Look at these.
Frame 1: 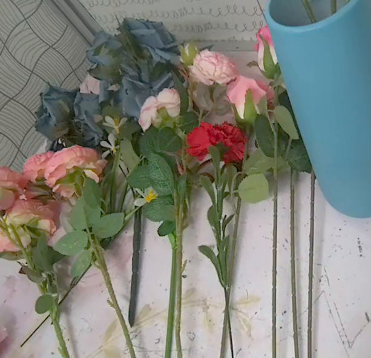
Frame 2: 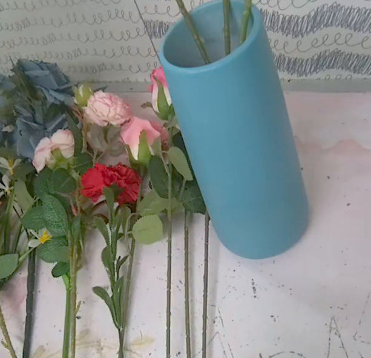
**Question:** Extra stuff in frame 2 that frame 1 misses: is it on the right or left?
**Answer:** Right.

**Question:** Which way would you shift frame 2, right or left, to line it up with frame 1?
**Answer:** Right.

